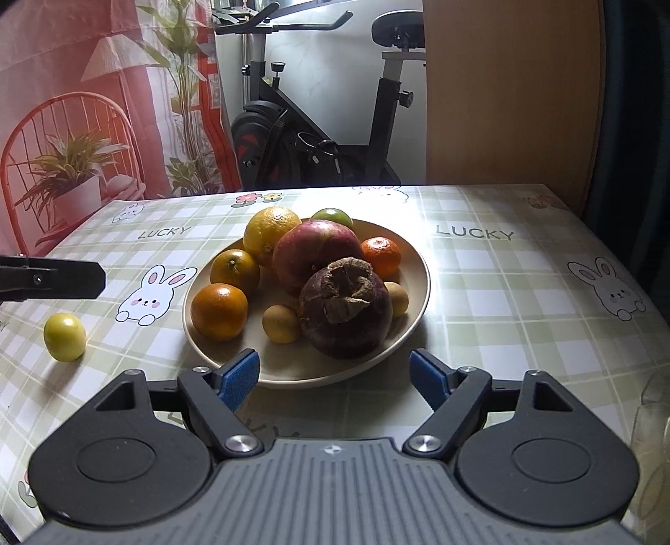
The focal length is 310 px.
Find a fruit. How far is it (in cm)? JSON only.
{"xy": [273, 222], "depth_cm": 25.8}
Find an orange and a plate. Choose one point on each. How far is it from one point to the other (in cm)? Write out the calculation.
Orange: pixel (382, 252), depth ~ 24.7 cm
Plate: pixel (296, 364), depth ~ 20.4 cm
Offset across the image ~ 10.1 cm
Depth offset = 24.7 - 20.4 = 4.3 cm
Distance = sqrt(offset across the image**2 + depth offset**2) = sqrt(10.1**2 + 4.3**2) = 11.0 cm
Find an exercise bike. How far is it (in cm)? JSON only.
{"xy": [282, 148], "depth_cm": 114.8}
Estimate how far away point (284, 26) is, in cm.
98.0
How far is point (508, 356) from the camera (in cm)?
18.9
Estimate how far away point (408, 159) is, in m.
1.226
